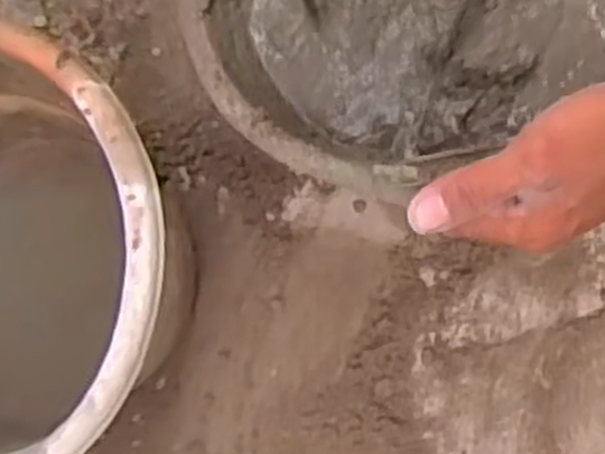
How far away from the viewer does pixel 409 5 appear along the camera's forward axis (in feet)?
1.61

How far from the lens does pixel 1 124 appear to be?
59.1 centimetres

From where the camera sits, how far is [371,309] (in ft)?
1.87

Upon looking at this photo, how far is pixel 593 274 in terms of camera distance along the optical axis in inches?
21.19

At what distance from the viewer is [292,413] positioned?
1.872ft

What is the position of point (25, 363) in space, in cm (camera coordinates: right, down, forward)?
(-16.1, 8.4, 61.0)

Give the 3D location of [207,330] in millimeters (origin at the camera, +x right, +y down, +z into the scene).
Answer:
(-54, 66, 599)

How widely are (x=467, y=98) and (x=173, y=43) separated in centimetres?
26.2

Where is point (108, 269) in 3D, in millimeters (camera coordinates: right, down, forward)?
(-118, 27, 626)

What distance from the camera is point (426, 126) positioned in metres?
0.47

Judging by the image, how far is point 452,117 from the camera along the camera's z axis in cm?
45.6

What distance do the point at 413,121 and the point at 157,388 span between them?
243 mm

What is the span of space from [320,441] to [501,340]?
0.13 metres

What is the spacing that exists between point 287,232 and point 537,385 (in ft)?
0.63

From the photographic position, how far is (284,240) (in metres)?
0.59

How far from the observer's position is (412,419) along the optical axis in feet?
1.80
